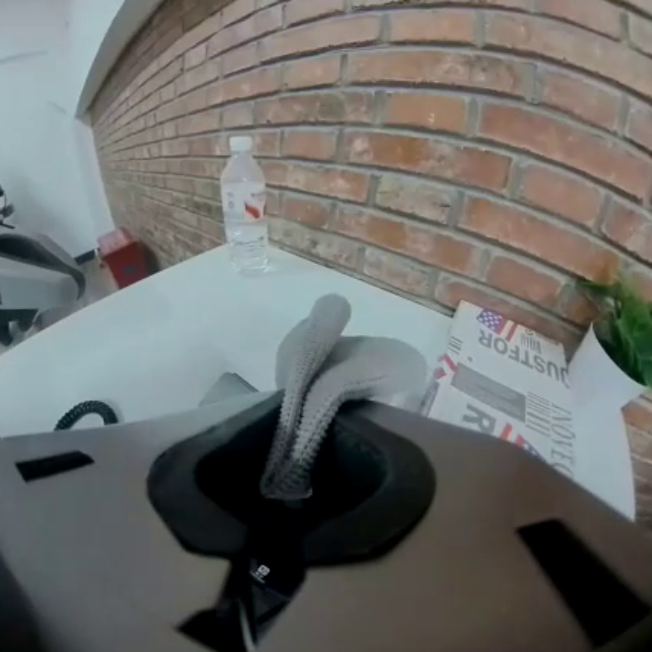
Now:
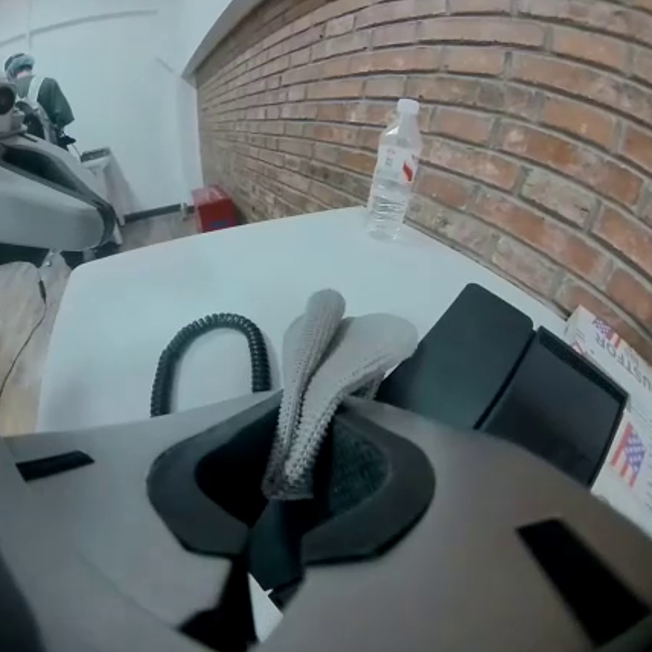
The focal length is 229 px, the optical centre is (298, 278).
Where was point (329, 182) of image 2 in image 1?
[213, 216]
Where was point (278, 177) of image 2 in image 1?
[172, 215]
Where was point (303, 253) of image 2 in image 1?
[168, 315]
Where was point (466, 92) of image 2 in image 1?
[307, 108]
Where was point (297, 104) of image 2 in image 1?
[172, 141]
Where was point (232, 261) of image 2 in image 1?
[102, 339]
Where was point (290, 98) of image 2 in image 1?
[165, 135]
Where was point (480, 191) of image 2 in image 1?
[337, 208]
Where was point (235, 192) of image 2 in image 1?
[142, 232]
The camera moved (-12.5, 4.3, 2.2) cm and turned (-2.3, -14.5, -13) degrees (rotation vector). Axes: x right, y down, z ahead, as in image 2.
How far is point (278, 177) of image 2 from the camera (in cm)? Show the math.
In image 1: (172, 215)
Lens distortion: too large to triangulate
Estimated depth ≈ 88.4 cm
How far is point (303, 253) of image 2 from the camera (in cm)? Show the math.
In image 1: (168, 315)
Lens distortion: too large to triangulate
Estimated depth ≈ 33.8 cm
